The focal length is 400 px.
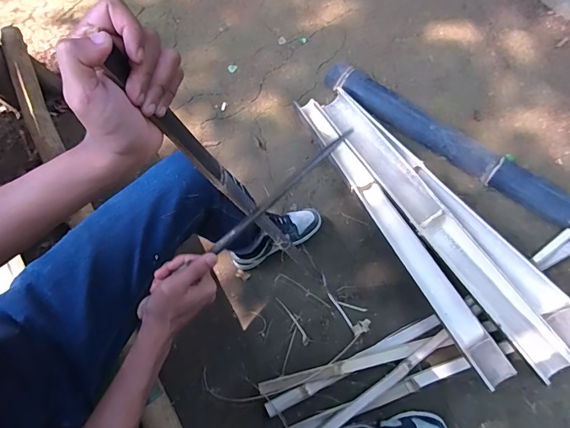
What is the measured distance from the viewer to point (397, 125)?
1.266 m

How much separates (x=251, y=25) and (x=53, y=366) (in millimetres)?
1346

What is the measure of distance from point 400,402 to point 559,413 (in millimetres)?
366

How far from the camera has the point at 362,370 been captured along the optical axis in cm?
95.1

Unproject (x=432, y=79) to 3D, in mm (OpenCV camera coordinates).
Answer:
(500, -457, 1393)

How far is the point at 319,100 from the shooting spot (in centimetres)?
131.1

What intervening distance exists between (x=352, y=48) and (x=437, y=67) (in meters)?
0.300

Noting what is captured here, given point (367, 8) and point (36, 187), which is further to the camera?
point (367, 8)

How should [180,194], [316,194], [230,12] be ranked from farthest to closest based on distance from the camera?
[230,12] → [316,194] → [180,194]

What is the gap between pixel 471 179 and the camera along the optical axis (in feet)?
3.932

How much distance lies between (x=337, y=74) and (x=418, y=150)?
1.187 feet

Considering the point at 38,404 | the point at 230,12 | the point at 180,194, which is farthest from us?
the point at 230,12

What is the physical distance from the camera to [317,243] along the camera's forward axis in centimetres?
111.5

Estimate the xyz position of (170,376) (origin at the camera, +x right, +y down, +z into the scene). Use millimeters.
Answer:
(-279, 398, 958)

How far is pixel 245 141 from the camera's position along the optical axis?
4.128 ft

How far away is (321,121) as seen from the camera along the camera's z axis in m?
1.270

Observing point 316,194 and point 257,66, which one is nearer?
point 316,194

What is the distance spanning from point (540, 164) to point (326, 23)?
85.7cm

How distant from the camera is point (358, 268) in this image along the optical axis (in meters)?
1.097

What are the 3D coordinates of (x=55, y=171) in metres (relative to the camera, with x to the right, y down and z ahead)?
(-0.179, -0.033, 0.299)

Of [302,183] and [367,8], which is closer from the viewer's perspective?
[302,183]

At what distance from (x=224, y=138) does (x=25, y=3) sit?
0.960 meters

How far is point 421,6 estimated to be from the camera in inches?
59.37
